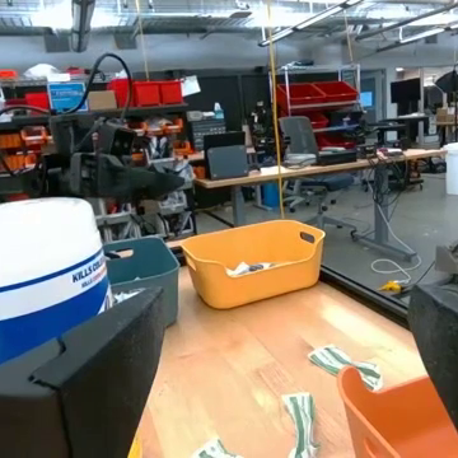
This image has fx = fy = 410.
> Need the left-right offset of the green-striped packet at pixel (x=327, y=356) wrt the fingertips. Tell me briefly.
Close to 76 mm to the right.
> How much further along its pointing direction must the tool tip go to reach the level of the green-striped packet at pixel (x=327, y=356)? Tell me briefly.
Still 269 mm.
> Would you say the end effector should go up or down, in its camera view, to point directly at the green-striped packet at pixel (x=327, y=356)? Tell me briefly.
It has to go down to point at the green-striped packet at pixel (x=327, y=356).
